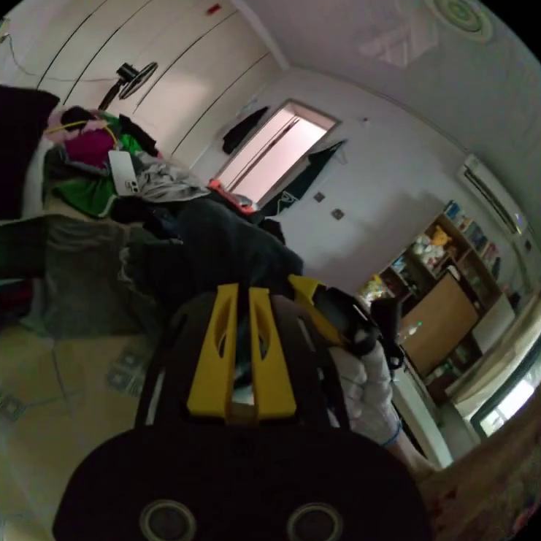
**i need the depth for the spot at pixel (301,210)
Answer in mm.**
3046 mm

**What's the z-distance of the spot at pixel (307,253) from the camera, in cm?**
290.5 cm

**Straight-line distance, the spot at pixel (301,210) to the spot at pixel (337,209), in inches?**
21.8 in

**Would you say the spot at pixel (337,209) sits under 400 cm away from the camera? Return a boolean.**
true

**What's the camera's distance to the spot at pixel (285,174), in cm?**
325.5 cm

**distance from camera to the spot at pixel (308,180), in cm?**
298.1 cm

